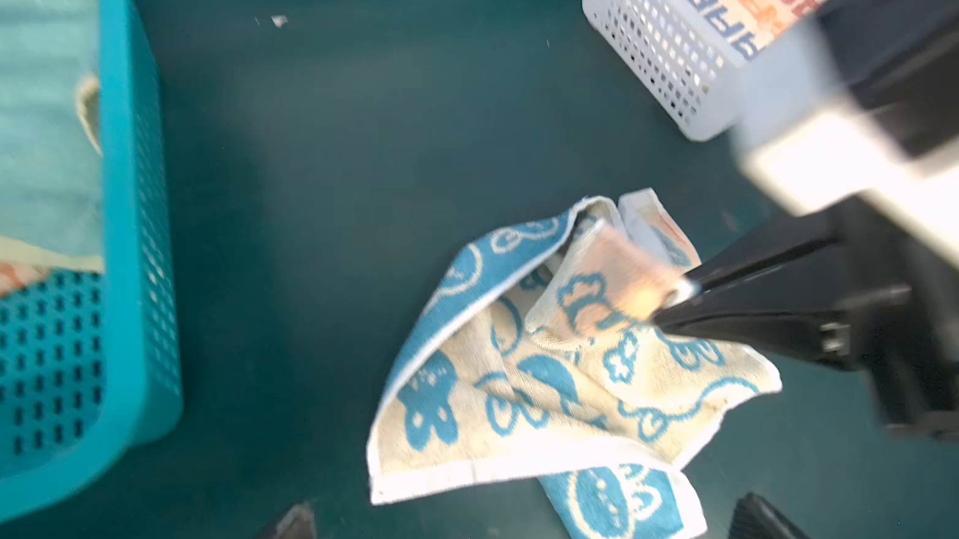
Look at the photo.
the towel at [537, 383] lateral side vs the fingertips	Right.
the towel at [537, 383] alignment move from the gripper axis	Right by 1.2 centimeters, down by 10.1 centimeters.
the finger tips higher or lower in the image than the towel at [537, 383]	Lower.
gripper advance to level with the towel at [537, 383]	16.1 centimeters.
